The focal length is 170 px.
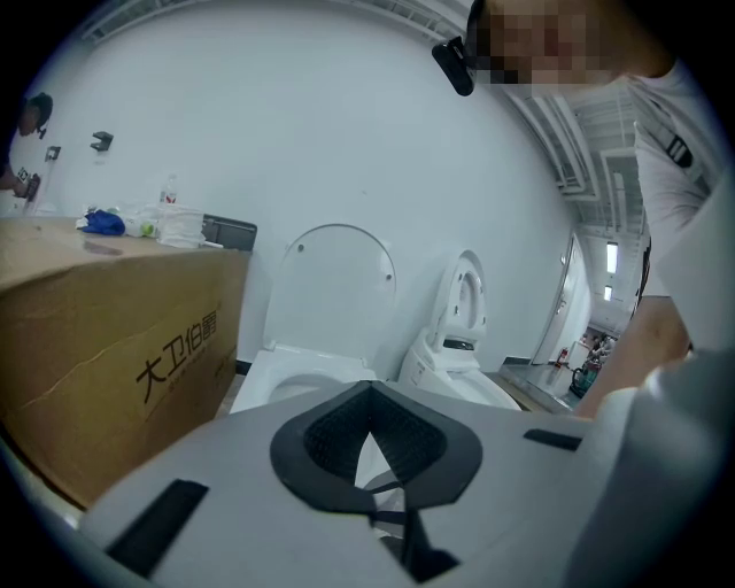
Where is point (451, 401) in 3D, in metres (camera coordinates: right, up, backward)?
(0.044, -0.057, -0.078)

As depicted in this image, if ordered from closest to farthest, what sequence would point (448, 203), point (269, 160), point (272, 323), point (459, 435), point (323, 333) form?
point (459, 435) < point (272, 323) < point (323, 333) < point (269, 160) < point (448, 203)

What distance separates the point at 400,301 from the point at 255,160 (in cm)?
99.0

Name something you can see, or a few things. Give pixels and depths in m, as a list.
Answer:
- toilet (281,372): 0.399 m

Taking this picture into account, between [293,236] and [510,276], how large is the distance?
1.598 m

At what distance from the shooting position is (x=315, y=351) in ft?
1.695

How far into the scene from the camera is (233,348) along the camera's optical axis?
0.678 m

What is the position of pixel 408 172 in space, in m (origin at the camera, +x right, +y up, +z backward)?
(0.205, 0.627, -0.777)

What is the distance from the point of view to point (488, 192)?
3.143 ft

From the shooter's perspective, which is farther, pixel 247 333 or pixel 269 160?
pixel 247 333

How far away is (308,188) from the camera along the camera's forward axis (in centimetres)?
67.2

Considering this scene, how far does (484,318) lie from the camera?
92.6 cm

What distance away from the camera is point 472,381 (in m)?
0.794

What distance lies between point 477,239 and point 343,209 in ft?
2.853

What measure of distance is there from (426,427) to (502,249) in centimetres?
149.9

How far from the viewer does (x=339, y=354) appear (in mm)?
544

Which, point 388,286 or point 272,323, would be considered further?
point 388,286

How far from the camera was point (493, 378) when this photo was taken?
4.545ft
